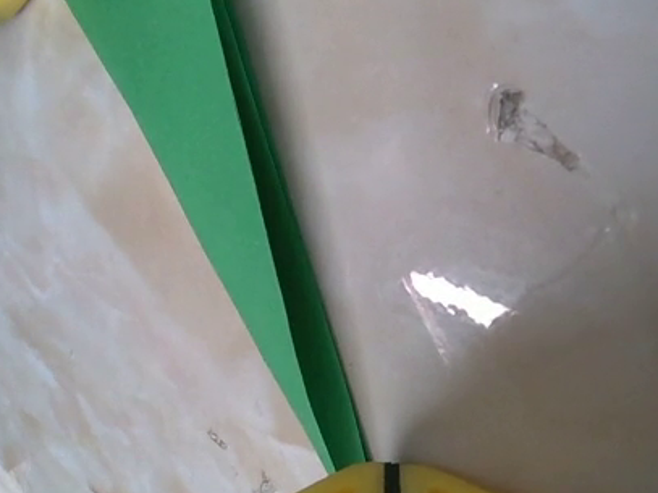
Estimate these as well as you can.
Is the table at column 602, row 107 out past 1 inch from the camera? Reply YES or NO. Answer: YES
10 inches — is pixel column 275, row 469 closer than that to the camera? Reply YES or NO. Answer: YES
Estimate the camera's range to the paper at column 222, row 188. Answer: around 4.0 inches
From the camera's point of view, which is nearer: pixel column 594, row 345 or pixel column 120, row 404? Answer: pixel column 594, row 345
